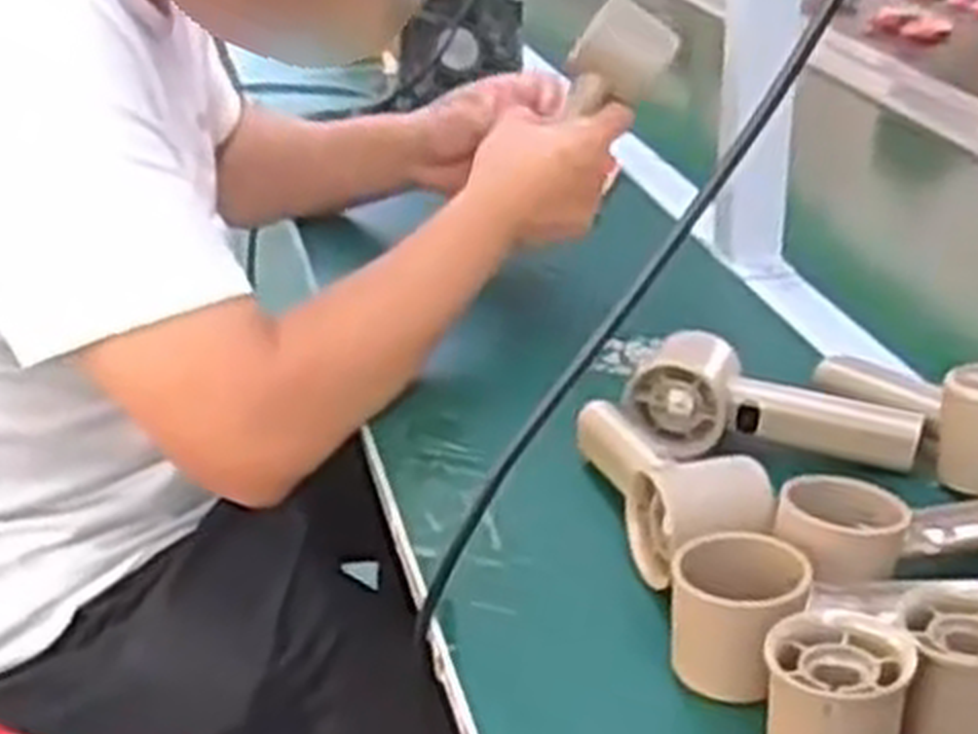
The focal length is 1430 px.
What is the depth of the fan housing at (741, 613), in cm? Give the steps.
Edges: (741, 531), (741, 706)
Real size: about 7.5 cm
Apparent size = 706 - 531 = 175 px
Depth = focal length * real size / apparent size = 1430 * 7.5 / 175 = 61.3 cm
